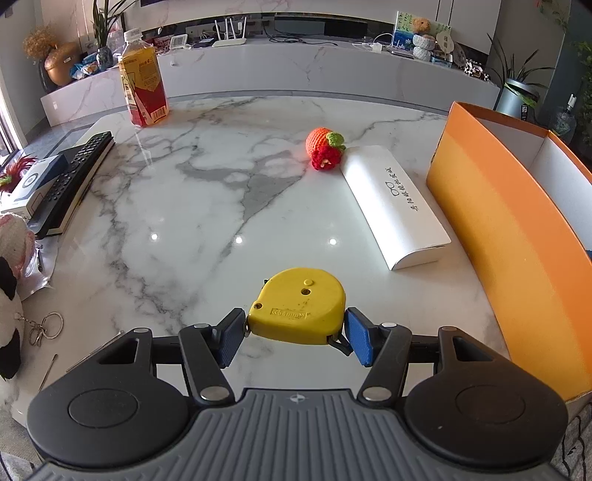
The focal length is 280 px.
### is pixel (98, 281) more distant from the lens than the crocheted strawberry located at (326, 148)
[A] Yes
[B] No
[B] No

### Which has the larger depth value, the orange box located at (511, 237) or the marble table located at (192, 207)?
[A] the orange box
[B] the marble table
[B] the marble table

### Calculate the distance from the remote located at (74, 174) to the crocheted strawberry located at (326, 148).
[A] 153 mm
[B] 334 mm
[B] 334 mm

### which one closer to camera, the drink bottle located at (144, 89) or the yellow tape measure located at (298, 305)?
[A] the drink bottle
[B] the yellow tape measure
[B] the yellow tape measure

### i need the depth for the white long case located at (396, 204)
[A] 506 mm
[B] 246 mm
[B] 246 mm

